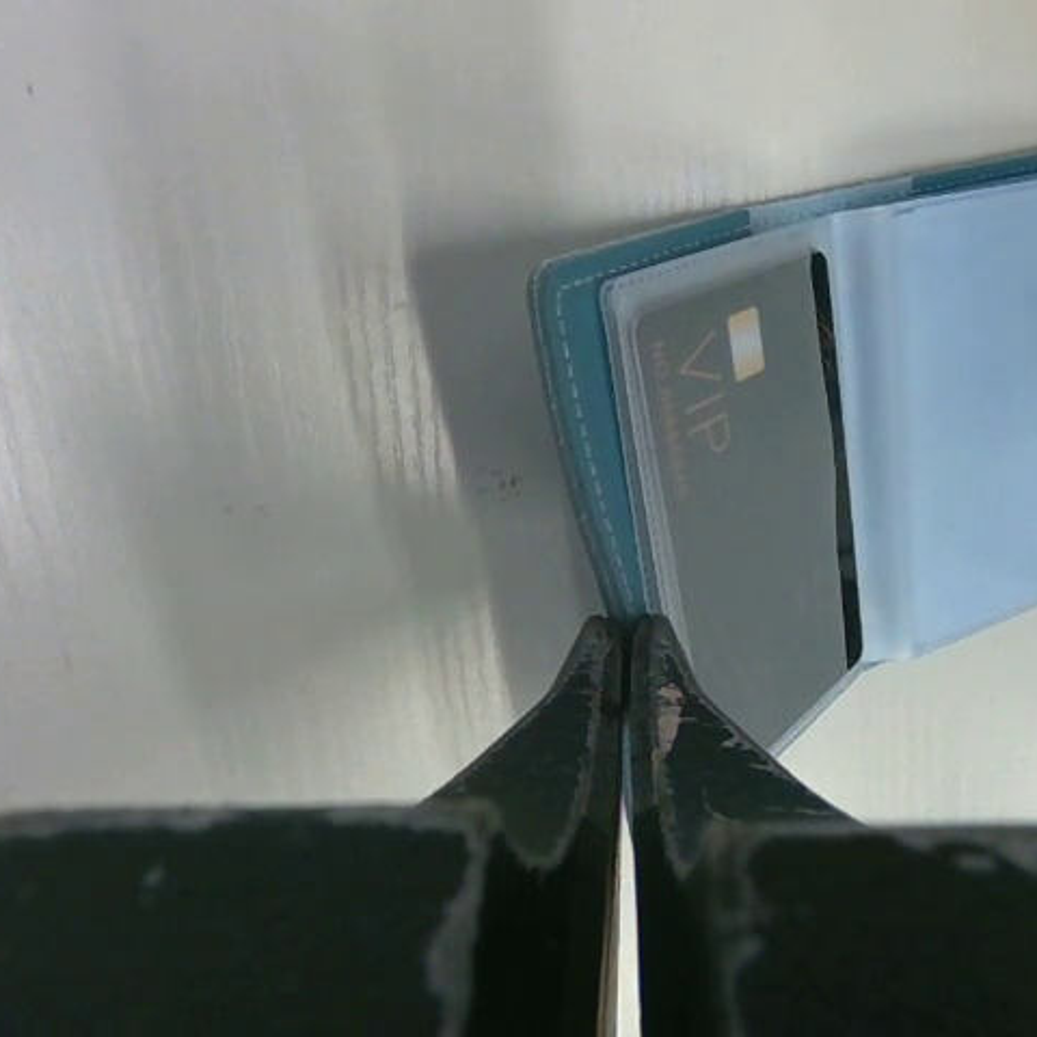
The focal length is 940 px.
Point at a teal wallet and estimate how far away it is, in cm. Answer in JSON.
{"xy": [839, 361], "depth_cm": 17.8}
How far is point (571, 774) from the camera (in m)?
0.085
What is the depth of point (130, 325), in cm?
12.7
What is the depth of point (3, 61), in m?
0.114
